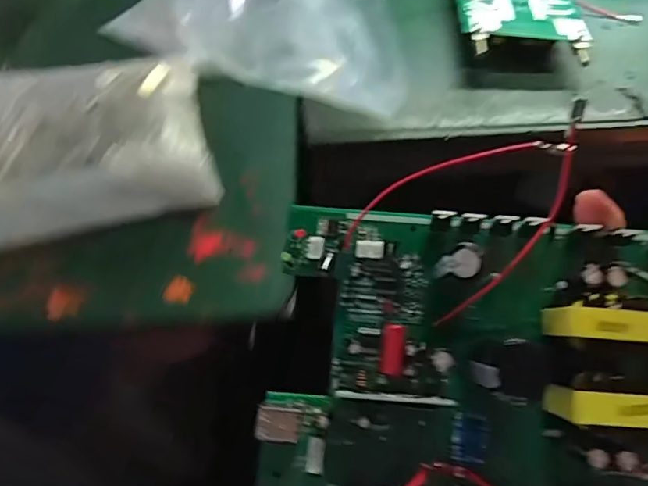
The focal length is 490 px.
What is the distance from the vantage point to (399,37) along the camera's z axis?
0.57 metres

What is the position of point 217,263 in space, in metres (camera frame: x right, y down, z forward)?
(-0.071, 0.013, 0.350)

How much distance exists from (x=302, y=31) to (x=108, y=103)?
10.50 inches

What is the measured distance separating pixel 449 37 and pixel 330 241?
0.42 meters

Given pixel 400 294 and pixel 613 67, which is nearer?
pixel 400 294

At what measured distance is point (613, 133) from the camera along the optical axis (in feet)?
1.43

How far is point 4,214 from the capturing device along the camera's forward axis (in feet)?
1.20

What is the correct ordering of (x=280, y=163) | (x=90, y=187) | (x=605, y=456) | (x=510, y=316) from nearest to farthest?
(x=605, y=456), (x=510, y=316), (x=90, y=187), (x=280, y=163)

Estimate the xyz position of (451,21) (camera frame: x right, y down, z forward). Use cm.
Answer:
(15.3, -26.5, 55.7)

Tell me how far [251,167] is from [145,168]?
3.27 inches

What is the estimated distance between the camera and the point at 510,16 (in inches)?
18.90

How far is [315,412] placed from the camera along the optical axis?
0.763 feet

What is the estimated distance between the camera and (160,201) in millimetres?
370

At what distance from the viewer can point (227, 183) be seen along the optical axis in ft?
1.31

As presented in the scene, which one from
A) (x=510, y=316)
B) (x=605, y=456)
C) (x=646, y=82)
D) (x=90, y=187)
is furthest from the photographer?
(x=646, y=82)

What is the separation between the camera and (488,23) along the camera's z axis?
0.47 m

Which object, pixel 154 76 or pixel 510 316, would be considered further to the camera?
pixel 154 76

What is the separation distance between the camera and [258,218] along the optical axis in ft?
1.24

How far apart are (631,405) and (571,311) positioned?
40 mm

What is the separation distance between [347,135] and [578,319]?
0.924ft

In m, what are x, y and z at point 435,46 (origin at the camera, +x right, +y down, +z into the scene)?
(0.134, -0.235, 0.561)

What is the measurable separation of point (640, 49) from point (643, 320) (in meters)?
0.46

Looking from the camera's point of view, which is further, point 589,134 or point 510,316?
point 589,134
